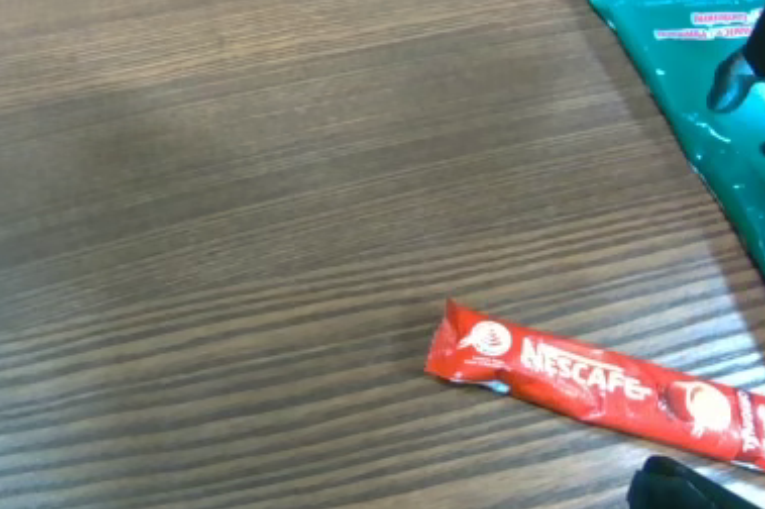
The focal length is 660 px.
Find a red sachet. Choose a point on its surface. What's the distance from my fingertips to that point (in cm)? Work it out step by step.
Where the fingertips would meet: at (290, 496), depth: about 9.5 cm
Red sachet: at (632, 396), depth: about 24.4 cm
Forward = object depth - fingertip depth = 24.4 - 9.5 = 14.9 cm
Right of the fingertips: about 12.6 cm
Down from the fingertips: about 1.6 cm
Straight-line distance = sqrt(forward^2 + right^2 + down^2) = sqrt(14.9^2 + 12.6^2 + 1.6^2) = 19.6 cm
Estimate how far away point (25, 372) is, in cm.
25.0
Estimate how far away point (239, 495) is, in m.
0.229
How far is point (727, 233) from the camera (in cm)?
28.8
